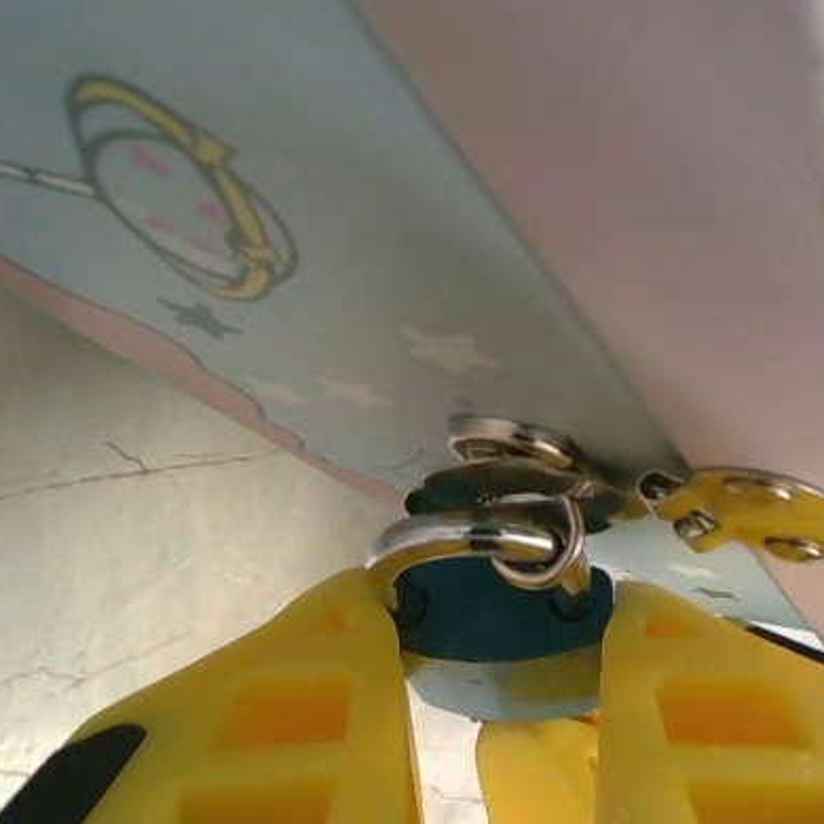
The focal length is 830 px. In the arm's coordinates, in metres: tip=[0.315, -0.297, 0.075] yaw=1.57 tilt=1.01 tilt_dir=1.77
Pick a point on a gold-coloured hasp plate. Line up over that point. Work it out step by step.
Gold-coloured hasp plate: pixel (765, 514)
Where the gripper would land: (506, 633)
Gap right in the picture ~ 0.001 m
Gap up in the picture ~ 0.023 m
Picture right, in the arm's axes = (cos(yaw), sin(yaw)) = (cos(1.57), sin(1.57)) = (0.001, 1.000)
Picture up, in the arm's axes = (-sin(yaw), cos(yaw)) = (-1.000, 0.001)
Move = gap right * picture right + gap up * picture up = 0.001 * (0.001, 1.000) + 0.023 * (-1.000, 0.001) = (-0.023, 0.001) m
Target = tip + move = (0.315, -0.297) + (-0.023, 0.001) = (0.292, -0.296) m
Length of the move = sqrt((-0.023)**2 + 0.001**2) = 0.023 m
Already lined up (within 0.02 m)? 0.023 >= 0.02, so no
